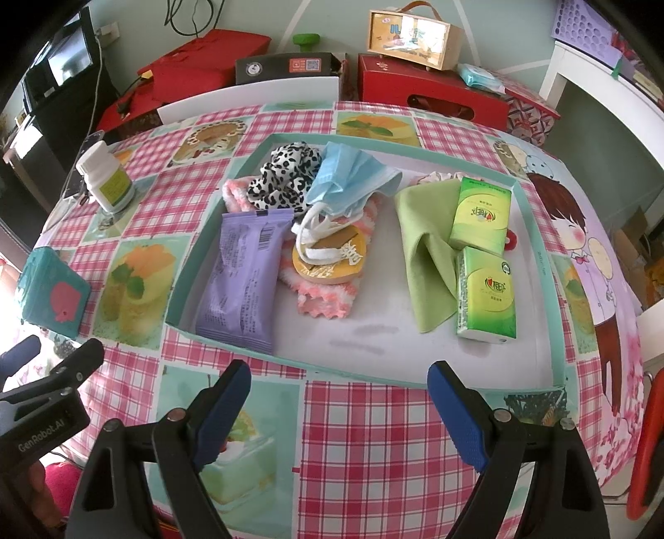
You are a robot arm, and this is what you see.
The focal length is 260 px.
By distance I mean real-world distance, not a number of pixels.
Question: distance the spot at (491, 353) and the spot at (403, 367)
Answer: I'd say 7.3 centimeters.

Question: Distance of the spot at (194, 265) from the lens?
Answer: It's 17.3 centimeters away.

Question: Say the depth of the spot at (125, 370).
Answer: That's 15.8 centimeters.

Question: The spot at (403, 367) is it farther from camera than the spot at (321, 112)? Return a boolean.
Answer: false

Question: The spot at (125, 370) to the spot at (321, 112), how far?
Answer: Roughly 40.5 centimeters.

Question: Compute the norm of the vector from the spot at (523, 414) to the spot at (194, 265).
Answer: The distance is about 28.0 centimeters.

